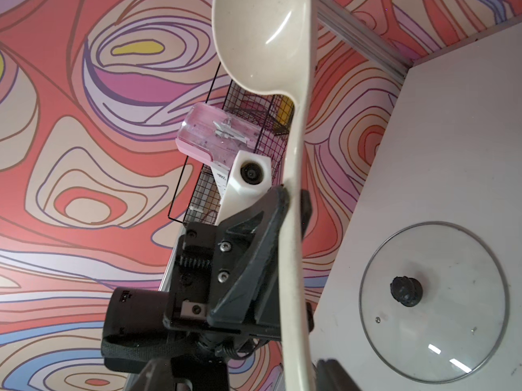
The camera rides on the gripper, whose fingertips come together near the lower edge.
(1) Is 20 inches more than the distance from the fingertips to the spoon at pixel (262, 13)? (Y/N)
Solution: Y
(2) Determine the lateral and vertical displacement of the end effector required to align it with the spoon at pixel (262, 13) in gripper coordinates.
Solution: right: 0.3 inches, up: 4.9 inches
